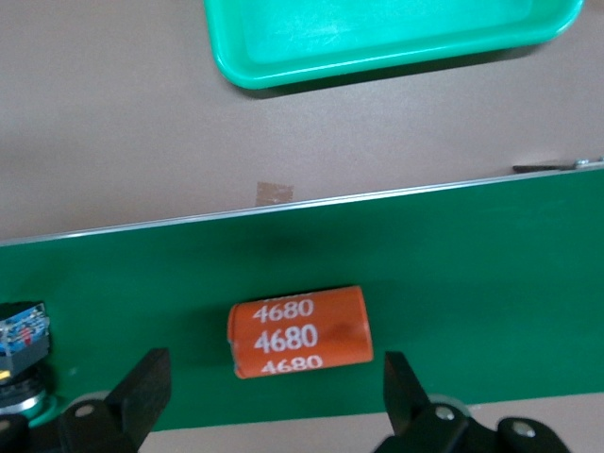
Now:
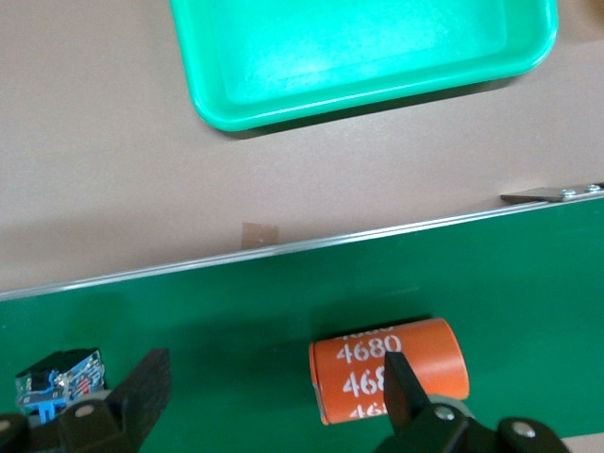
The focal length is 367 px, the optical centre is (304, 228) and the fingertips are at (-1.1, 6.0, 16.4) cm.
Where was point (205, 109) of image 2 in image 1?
[226, 66]
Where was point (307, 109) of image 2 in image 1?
[326, 70]
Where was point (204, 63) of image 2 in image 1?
[227, 19]
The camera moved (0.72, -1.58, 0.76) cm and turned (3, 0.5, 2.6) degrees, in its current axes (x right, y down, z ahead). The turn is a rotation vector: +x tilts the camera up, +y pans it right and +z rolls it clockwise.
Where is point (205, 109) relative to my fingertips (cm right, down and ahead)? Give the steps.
Same point in image 1: (226, 66)
Lens distortion: small, but the shift is too small to rely on once the turn is undone
Depth ≈ 25.4 cm
Right of the camera = (x − centre x) × depth / focal length = (205 − 304) × 25.4 / 367 = -6.9 cm
Down from the camera = (y − centre y) × depth / focal length = (109 − 228) × 25.4 / 367 = -8.2 cm
From the fingertips = (right, down, depth) − fingertips = (-6.9, -8.2, 25.4) − (-1.1, 6.0, 16.4) = (-5.8, -14.2, 9.0) cm
Between the fingers? no
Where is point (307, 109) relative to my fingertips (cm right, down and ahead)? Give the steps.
Same point in image 1: (326, 70)
Lens distortion: small, but the shift is too small to rely on once the turn is undone
Depth ≈ 25.3 cm
Right of the camera = (x − centre x) × depth / focal length = (307 − 304) × 25.3 / 367 = 0.2 cm
Down from the camera = (y − centre y) × depth / focal length = (109 − 228) × 25.3 / 367 = -8.2 cm
From the fingertips = (right, down, depth) − fingertips = (0.2, -8.2, 25.3) − (-1.1, 6.0, 16.4) = (1.3, -14.2, 8.9) cm
Between the fingers? no
